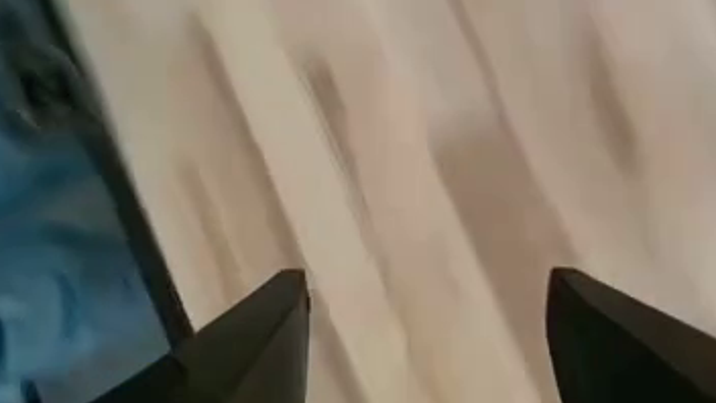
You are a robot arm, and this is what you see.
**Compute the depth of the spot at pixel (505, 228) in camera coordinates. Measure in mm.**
~293 mm

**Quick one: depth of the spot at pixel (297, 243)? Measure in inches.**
~13.6 in

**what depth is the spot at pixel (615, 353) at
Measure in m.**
~0.080 m

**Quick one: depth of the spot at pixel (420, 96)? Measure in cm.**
~30.2 cm

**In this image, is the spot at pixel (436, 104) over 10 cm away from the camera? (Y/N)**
Y

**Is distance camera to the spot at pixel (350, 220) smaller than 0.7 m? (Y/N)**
Y

